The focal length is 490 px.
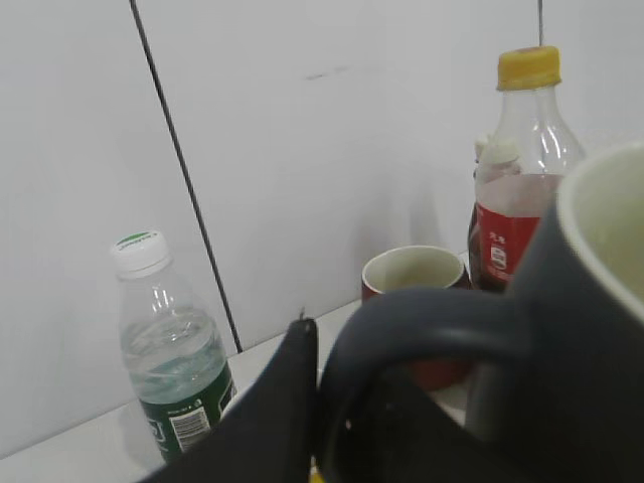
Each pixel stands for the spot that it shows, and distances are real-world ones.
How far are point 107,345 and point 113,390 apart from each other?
43mm

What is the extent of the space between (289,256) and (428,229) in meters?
0.159

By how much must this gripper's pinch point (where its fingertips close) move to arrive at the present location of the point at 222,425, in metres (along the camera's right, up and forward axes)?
(-0.018, 0.005, -0.045)

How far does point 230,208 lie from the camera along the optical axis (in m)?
0.425

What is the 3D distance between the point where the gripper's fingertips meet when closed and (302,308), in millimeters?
370

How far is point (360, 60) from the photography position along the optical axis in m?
0.436

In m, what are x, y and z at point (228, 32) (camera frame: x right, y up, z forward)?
(-0.072, 0.147, 0.382)

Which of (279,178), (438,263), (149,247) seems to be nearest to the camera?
(149,247)

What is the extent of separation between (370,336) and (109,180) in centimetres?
34.2

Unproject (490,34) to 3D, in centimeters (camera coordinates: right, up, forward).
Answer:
(16.4, 18.6, 48.8)

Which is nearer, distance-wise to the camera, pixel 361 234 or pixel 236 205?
pixel 236 205

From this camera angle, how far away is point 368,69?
0.442 metres

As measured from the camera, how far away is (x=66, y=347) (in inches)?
15.48

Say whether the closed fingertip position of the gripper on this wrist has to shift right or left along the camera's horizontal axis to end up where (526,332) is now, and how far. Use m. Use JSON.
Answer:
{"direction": "right", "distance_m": 0.028}

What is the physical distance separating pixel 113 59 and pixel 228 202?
5.42 inches

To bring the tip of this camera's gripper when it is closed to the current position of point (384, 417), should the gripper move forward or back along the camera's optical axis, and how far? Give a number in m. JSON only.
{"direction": "back", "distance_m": 0.043}

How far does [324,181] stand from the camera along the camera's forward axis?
455 millimetres

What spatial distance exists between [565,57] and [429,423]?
56.5 centimetres

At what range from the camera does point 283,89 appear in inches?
16.26

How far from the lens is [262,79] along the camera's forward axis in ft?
1.324

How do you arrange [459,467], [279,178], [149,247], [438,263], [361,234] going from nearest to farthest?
1. [459,467]
2. [149,247]
3. [438,263]
4. [279,178]
5. [361,234]

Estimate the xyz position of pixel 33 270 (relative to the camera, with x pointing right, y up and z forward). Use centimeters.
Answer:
(-21.3, -3.4, 36.8)

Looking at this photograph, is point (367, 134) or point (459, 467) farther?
point (367, 134)

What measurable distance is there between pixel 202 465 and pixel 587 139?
0.638 m

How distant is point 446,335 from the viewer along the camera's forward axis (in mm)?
76

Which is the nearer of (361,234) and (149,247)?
(149,247)

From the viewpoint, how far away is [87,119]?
0.356 meters
